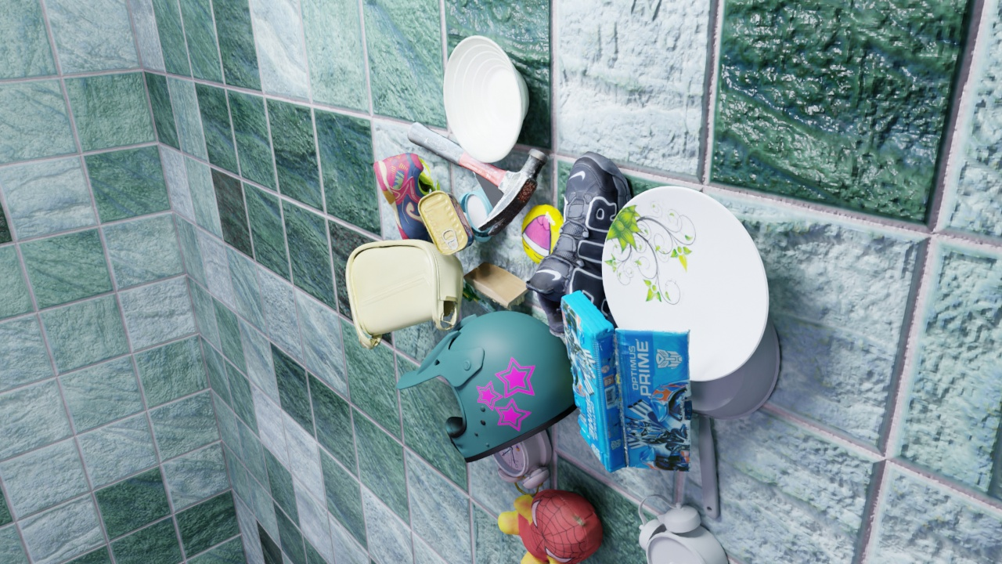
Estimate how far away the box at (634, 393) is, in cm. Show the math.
Opposite edges: (564, 296), (686, 470)
True size ≈ 26.5 cm
Size in pixels = sqrt((686 - 564)^2 + (470 - 296)^2) = 213 px
Focal length ≈ 720 px
Distance = focal length * true size / size in pixels = 720 * 26.5 / 213 = 89.6 cm
